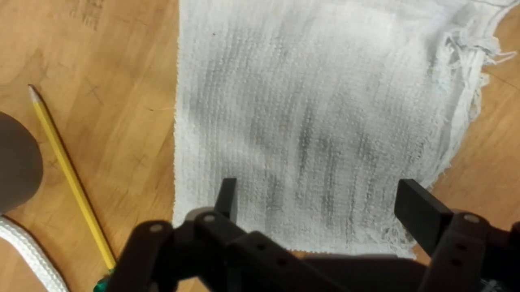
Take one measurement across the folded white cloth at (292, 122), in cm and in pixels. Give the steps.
Physical size ≈ 21.8 cm
Opposite edges: (175, 118), (466, 129)
Size in the image = sqrt((466 - 175)^2 + (129 - 118)^2) = 291 px
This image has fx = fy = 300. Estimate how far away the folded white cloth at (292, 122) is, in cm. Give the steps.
Distance = focal length * physical size / size in the image = 300 * 21.8 / 291 = 22.5 cm
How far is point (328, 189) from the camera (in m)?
0.232
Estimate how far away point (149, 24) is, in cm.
22.9
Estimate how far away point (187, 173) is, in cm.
24.1
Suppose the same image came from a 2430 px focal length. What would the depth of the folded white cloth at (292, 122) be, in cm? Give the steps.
Distance = focal length * physical size / size in the image = 2430 * 21.8 / 291 = 182.0 cm
